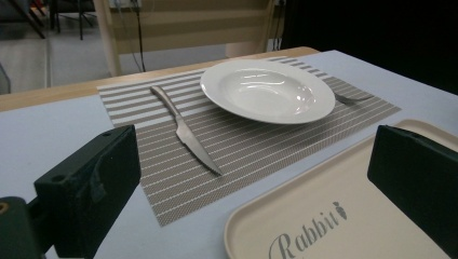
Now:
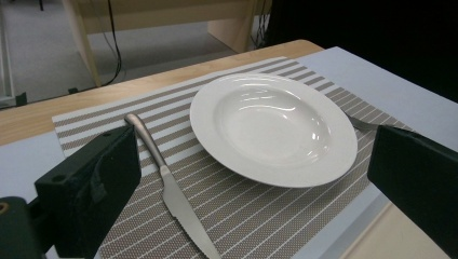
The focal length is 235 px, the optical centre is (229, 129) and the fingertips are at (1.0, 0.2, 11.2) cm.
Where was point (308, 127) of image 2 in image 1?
[295, 93]
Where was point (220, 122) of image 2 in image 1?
[224, 90]
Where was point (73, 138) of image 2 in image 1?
[113, 98]
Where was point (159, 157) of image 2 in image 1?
[176, 111]
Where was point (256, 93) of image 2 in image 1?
[254, 72]
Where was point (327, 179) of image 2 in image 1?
[309, 120]
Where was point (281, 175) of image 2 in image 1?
[270, 116]
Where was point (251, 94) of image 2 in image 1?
[249, 73]
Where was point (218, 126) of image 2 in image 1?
[223, 92]
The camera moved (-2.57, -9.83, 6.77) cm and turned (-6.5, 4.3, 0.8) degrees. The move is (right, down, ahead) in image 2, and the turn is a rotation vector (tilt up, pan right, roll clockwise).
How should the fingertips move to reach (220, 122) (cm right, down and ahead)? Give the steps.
Match in image 1: (224, 90)
Lens distortion: small
Without the rotation = (224, 90) rotated by (6.5, -4.3, -0.8) degrees = (205, 62)
Shift in y = 62 - 122 = -60 px
Pixels from centre = 62 - 129 = -67 px
Depth = (focal length * move down - pixels from centre * move ahead) / shift = (235 * (-9.83) - (-67) * 6.77) / (-60) = (-2310.05 - (-453.59)) / (-60) = -1856.46 / (-60) = 30.9 cm
Right of the camera = (x - centre x) * depth / focal length = (220 - 229) * 30.9 / 235 = -1.2 cm
Down from the camera = (y - centre y) * depth / focal length = (122 - 129) * 30.9 / 235 = -0.9 cm
Offset = (right, down, depth) - fingertips = (-1.2, -0.9, 30.9) - (1.0, 0.2, 11.2) = (-2.2, -1.1, 19.7) cm
Between the fingers? no
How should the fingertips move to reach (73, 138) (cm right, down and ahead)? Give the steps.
Match in image 1: (113, 98)
Lens distortion: small
Without the rotation = (113, 98) rotated by (6.5, -4.3, -0.8) degrees = (87, 70)
Shift in y = 70 - 138 = -68 px
Pixels from centre = 70 - 129 = -59 px
Depth = (focal length * move down - pixels from centre * move ahead) / shift = (235 * (-9.83) - (-59) * 6.77) / (-68) = (-2310.05 - (-399.43)) / (-68) = -1910.62 / (-68) = 28.1 cm
Right of the camera = (x - centre x) * depth / focal length = (73 - 229) * 28.1 / 235 = -18.7 cm
Down from the camera = (y - centre y) * depth / focal length = (138 - 129) * 28.1 / 235 = 1.1 cm
Offset = (right, down, depth) - fingertips = (-18.7, 1.1, 28.1) - (1.0, 0.2, 11.2) = (-19.7, 0.9, 16.9) cm
Between the fingers? no
